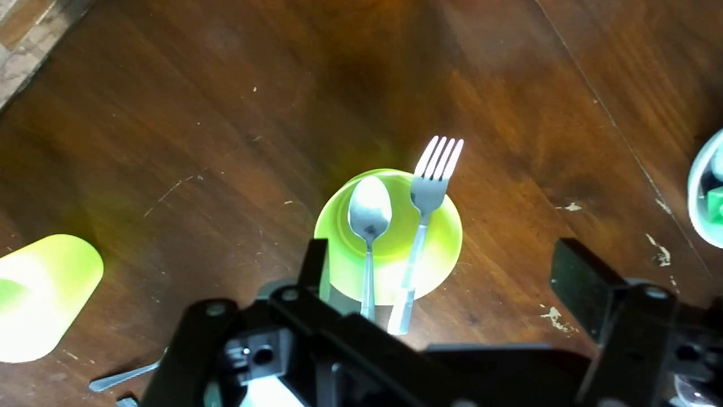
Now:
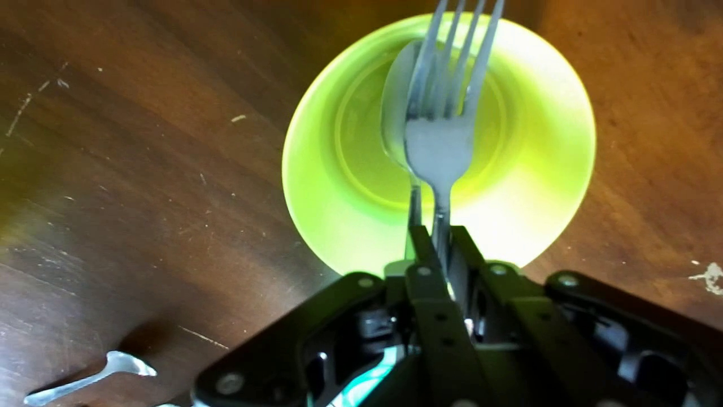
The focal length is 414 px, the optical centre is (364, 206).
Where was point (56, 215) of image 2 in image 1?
[167, 248]
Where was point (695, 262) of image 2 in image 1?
[542, 305]
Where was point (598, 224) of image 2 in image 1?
[482, 277]
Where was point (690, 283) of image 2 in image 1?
[542, 320]
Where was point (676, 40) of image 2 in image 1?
[509, 183]
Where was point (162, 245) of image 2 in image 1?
[226, 272]
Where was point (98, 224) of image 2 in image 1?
[191, 255]
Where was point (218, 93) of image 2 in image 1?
[280, 189]
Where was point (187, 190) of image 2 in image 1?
[250, 239]
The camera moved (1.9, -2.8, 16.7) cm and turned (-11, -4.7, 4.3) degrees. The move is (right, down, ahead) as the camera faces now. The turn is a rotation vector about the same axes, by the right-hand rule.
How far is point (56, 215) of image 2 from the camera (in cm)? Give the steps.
In image 1: (167, 248)
Lens distortion: small
Without the rotation = (167, 248) rotated by (11, 4.7, -4.3) degrees = (209, 181)
Shift in x = 209 − 56 = 153 px
Pixels from centre = 209 − 364 = -155 px
Depth = (focal length × move right − pixels from centre × move ahead) / shift = (414 × 1.9 − (-155) × 16.7) / 153 = (786.6 − (-2588.5)) / 153 = 3375.1 / 153 = 22.1 cm
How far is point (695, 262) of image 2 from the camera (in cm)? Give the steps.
In image 1: (542, 305)
Lens distortion: small
Without the rotation = (542, 305) rotated by (11, 4.7, -4.3) degrees = (583, 211)
Shift in x = 583 − 695 = -112 px
Pixels from centre = 583 − 364 = 219 px
Depth = (focal length × move right − pixels from centre × move ahead) / shift = (414 × 1.9 − 219 × 16.7) / (-112) = (786.6 − 3657.3) / (-112) = -2870.7 / (-112) = 25.6 cm
